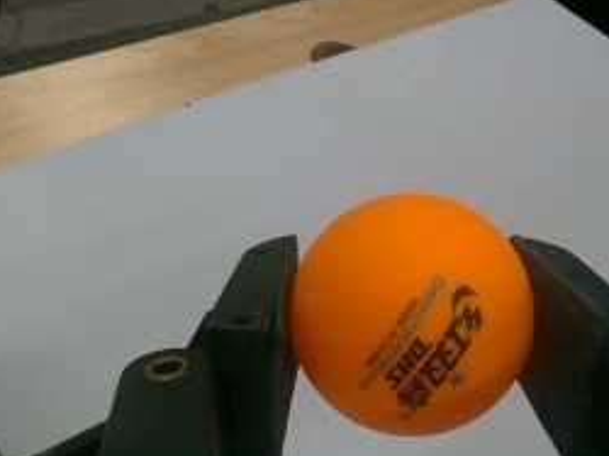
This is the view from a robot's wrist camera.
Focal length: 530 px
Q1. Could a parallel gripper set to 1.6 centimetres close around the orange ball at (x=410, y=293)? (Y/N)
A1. N

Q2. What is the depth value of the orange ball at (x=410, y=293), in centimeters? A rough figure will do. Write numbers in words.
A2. eight centimetres

